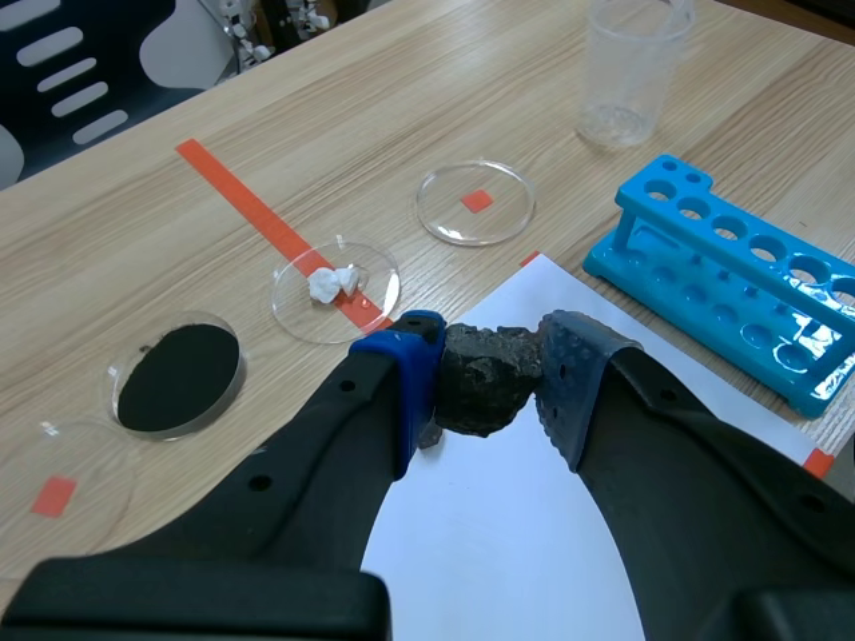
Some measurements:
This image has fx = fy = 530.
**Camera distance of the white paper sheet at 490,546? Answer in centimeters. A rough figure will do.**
Approximately 27cm.

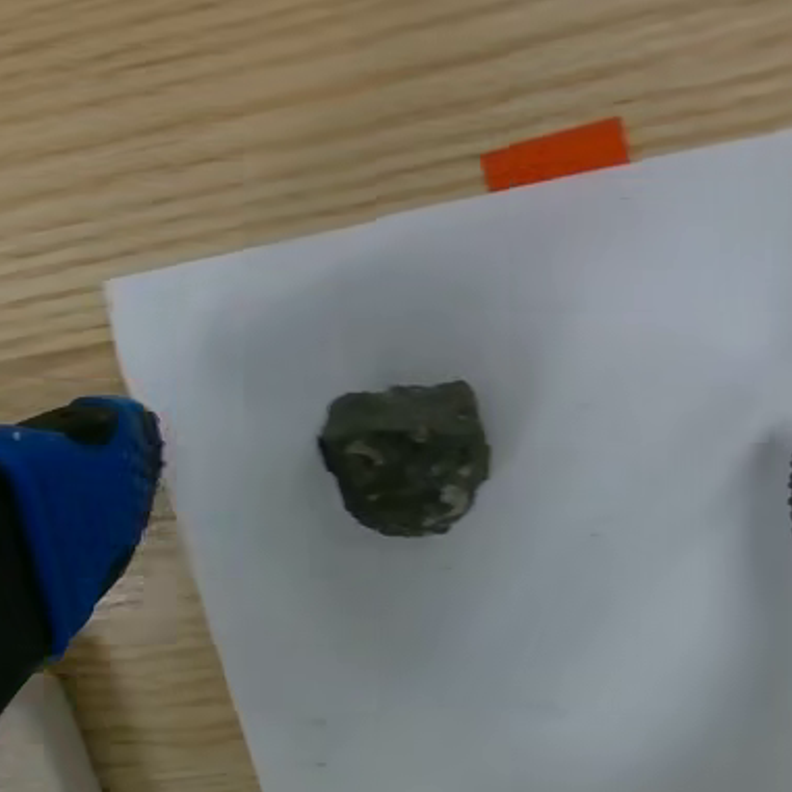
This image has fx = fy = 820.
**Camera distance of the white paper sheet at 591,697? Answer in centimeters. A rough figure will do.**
Approximately 14cm.

